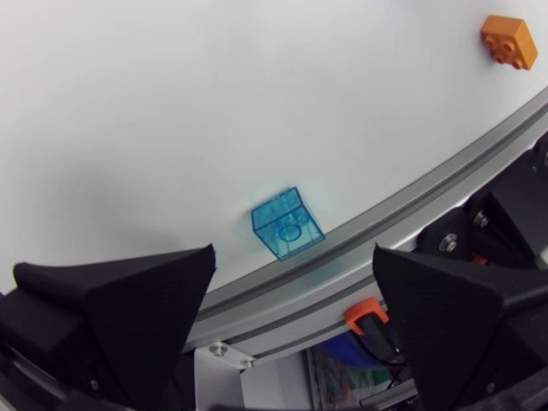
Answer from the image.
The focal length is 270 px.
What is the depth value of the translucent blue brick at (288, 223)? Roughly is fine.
0.16 meters
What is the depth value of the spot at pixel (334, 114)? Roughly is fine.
0.14 meters
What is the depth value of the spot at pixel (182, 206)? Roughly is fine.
0.16 meters
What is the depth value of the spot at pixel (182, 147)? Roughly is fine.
0.14 meters
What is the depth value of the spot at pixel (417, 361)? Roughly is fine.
0.07 meters
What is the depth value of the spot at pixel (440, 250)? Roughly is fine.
0.15 meters
